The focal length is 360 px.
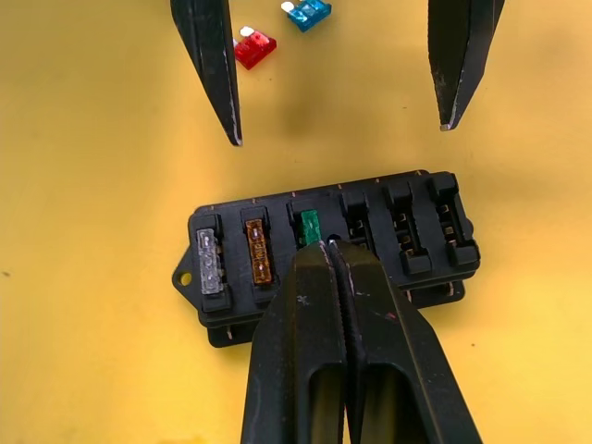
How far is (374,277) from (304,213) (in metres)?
0.048

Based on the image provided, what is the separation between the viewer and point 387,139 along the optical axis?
0.499ft

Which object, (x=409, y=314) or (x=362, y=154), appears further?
(x=362, y=154)

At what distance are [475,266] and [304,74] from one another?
0.107m

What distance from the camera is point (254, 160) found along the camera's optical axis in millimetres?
149

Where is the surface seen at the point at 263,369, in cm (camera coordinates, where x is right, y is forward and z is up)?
(-0.5, 5.8, -2.4)

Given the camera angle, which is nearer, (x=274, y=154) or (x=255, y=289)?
(x=255, y=289)

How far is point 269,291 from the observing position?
11.2cm

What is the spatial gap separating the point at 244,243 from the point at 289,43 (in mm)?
102

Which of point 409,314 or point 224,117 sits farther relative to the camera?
point 224,117

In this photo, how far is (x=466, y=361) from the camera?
12.7 cm

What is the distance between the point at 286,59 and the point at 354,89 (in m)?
0.034

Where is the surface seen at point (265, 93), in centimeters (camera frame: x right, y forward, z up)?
(-1.3, 15.8, 5.5)

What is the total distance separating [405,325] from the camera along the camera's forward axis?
64 mm

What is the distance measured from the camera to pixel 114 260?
13.5 cm

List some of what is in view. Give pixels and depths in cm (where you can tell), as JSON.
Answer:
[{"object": "blue fuse", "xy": [305, 12]}, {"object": "red fuse", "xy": [254, 48], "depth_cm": 15.7}, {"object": "black fuse box", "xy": [282, 221], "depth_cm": 12.0}]

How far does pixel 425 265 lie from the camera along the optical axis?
0.114 meters

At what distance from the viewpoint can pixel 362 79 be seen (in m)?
0.161
